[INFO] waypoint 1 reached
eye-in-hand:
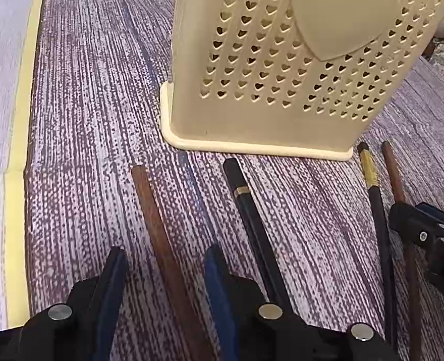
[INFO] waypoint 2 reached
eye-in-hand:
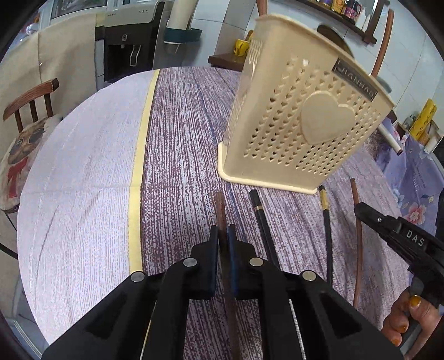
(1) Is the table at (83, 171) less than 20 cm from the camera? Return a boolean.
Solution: True
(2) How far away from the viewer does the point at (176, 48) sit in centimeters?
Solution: Roughly 50.0 cm
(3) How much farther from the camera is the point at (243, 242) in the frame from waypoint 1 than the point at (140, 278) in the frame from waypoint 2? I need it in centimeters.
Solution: 8.2 cm
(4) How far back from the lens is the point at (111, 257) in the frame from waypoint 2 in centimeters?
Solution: Roughly 10.0 cm
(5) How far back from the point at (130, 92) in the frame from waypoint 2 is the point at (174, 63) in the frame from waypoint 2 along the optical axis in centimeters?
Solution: Roughly 39.5 cm
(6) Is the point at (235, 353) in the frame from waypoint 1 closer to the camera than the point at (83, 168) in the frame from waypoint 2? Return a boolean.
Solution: True
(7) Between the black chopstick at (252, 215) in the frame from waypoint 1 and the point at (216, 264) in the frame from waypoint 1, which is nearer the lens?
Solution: The point at (216, 264) in the frame from waypoint 1
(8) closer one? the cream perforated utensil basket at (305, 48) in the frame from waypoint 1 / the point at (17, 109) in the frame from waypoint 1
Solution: The cream perforated utensil basket at (305, 48) in the frame from waypoint 1
